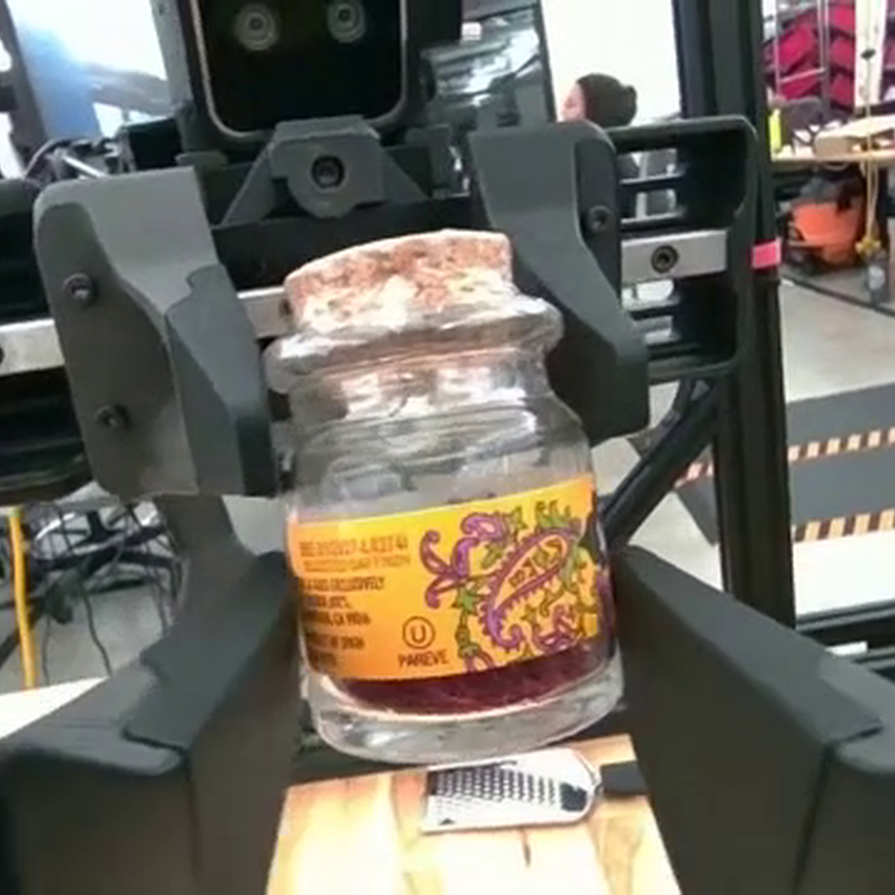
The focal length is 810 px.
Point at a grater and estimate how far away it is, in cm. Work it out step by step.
Location: (505, 794)
Endpoints: (426, 796), (600, 783)
Apparent size = sqrt((600 - 426)^2 + (796 - 783)^2) = 174 px
Actual size ≈ 11.4 cm
Depth = focal length * actual size / apparent size = 810 * 11.4 / 174 = 53.1 cm
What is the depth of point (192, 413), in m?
0.109
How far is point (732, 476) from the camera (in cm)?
49.7
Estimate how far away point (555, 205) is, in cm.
14.4
